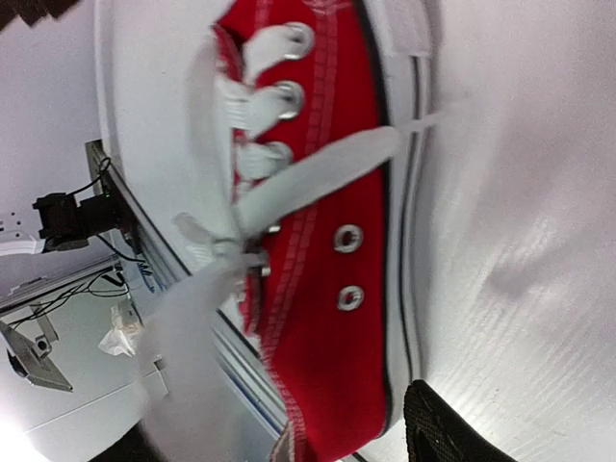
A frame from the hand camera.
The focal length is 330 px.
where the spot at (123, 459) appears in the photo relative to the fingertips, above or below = below
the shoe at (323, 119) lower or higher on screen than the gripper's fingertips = higher
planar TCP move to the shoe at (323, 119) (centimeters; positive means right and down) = 0.4, -7.5
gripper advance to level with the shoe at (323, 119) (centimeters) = 3.7
